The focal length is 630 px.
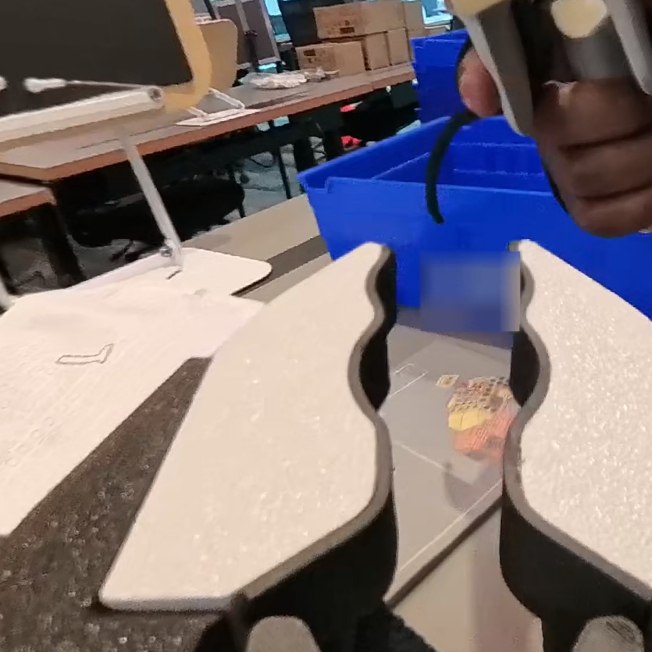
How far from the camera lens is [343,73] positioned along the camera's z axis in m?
2.723

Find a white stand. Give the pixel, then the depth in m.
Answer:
(33, 126), 0.545 m

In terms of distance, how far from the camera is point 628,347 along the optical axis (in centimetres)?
8.9

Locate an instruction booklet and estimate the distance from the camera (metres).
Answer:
[426, 446], 0.327 metres

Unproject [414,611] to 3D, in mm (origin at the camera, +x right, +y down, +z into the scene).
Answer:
(36, 111, 248)

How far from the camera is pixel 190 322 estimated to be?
0.449 metres

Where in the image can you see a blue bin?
(596,259)

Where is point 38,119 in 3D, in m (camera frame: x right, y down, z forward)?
(-0.217, -0.164, 0.546)

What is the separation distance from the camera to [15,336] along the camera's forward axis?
1.501ft

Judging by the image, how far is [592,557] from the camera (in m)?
0.063

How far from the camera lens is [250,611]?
0.066 metres

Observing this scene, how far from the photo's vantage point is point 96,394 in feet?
1.289

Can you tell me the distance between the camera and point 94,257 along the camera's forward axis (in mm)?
2919
